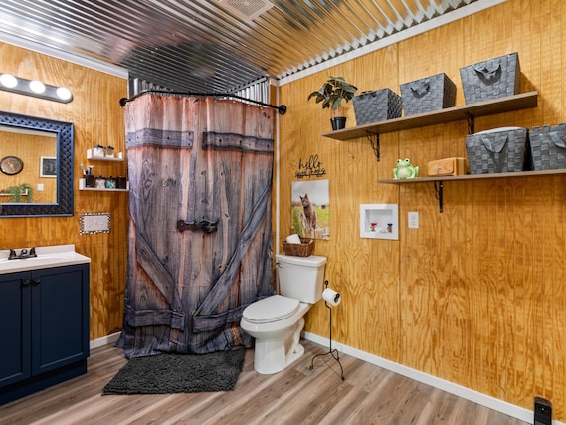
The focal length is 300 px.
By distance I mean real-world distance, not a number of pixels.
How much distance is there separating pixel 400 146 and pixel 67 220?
2.79 meters

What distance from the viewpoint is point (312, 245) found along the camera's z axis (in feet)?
9.00

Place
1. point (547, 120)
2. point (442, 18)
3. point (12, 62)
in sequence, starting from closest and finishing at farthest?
point (547, 120), point (442, 18), point (12, 62)

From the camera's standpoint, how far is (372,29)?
2.19m

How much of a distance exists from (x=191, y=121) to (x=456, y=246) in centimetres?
226

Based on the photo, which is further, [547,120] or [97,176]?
[97,176]

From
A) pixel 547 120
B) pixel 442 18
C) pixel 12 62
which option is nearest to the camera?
pixel 547 120

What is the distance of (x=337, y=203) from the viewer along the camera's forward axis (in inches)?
102

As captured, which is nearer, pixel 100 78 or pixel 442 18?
pixel 442 18

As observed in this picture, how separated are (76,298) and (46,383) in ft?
1.94

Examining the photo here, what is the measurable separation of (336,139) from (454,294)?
1482mm

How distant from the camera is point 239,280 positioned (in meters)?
2.70

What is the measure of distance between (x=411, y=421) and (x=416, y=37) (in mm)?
2543

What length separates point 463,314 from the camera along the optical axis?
195 centimetres

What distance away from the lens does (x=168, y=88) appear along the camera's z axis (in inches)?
127

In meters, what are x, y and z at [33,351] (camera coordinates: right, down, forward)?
(-1.67, 0.93, 2.06)

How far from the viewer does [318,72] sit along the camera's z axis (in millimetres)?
2708

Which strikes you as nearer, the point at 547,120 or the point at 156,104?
the point at 547,120

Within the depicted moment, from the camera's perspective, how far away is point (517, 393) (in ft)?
5.74

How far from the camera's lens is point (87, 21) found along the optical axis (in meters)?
2.12

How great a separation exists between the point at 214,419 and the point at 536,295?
2045 millimetres

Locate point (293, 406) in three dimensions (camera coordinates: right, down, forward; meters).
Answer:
(0.07, 1.25, 1.92)

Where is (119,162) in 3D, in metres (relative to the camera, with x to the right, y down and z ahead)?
(-1.53, -0.47, 2.87)
